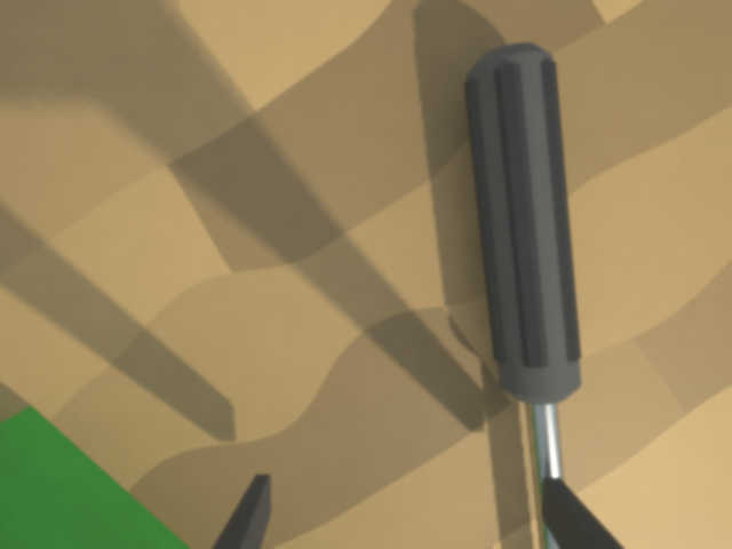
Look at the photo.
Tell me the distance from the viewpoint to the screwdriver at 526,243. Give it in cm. 9.5 cm
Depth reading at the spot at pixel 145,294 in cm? 11.3 cm
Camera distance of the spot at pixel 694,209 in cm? 11.6 cm
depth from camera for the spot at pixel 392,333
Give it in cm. 11.6 cm
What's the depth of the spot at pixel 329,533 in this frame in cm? 12.1 cm
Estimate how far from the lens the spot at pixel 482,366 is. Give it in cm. 11.8 cm
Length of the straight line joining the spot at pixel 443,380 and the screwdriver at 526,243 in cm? 4.3 cm
